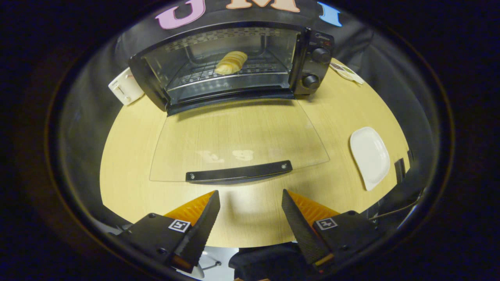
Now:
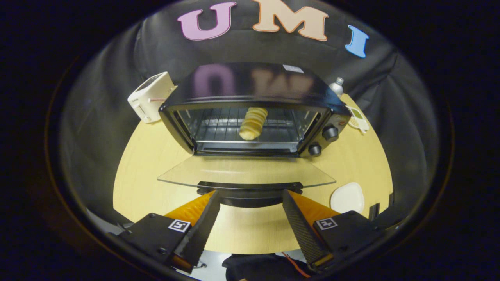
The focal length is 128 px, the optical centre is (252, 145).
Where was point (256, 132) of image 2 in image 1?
[235, 65]
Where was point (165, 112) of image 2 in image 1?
[135, 62]
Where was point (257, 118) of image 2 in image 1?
[235, 57]
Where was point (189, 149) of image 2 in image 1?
[162, 104]
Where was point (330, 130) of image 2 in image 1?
[318, 50]
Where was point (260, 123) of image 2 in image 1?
[239, 60]
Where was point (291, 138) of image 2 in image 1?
[279, 75]
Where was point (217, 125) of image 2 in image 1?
[193, 79]
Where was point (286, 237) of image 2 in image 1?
hidden
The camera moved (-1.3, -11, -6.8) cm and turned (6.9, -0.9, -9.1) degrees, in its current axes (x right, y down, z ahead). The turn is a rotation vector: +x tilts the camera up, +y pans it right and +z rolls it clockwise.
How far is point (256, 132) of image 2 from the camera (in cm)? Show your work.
Same point in image 1: (235, 65)
Lens distortion: too large to triangulate
Depth ≈ 26.5 cm
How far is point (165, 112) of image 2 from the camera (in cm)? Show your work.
Same point in image 1: (135, 62)
Lens distortion: too large to triangulate
Depth ≈ 17.3 cm
